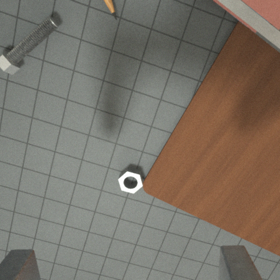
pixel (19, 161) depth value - 0.21 meters
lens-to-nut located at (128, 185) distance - 0.21 meters
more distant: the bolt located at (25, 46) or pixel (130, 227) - pixel (130, 227)
